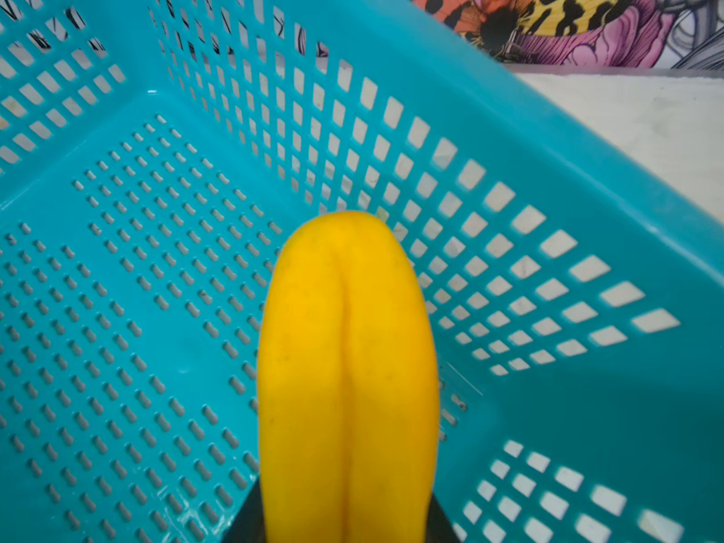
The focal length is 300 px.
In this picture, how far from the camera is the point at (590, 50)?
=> Roughly 257 millimeters.
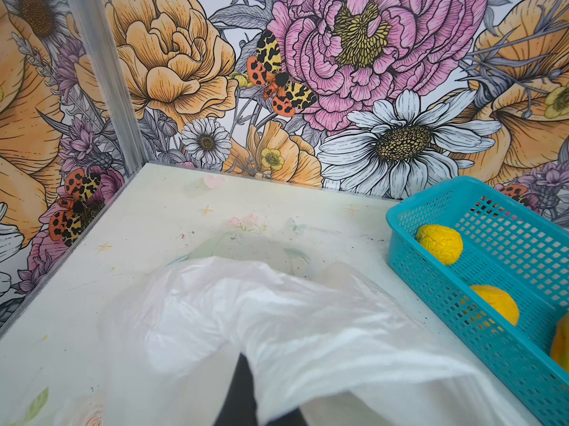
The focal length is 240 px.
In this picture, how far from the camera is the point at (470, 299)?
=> Roughly 339 millimeters.
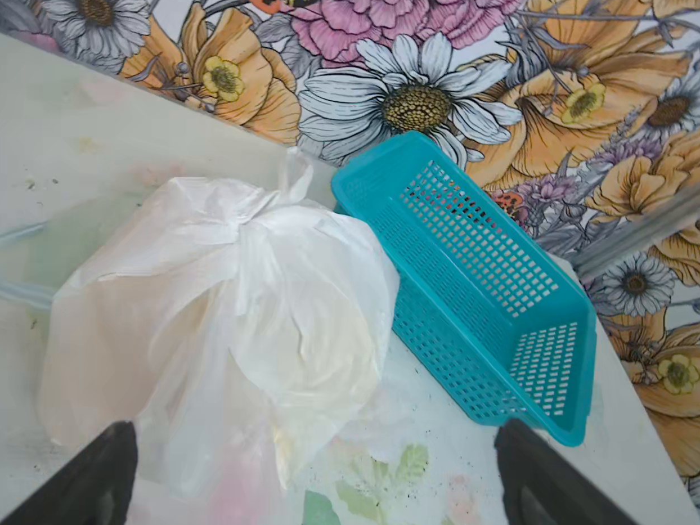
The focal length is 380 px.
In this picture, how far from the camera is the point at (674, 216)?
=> Roughly 779 millimeters.
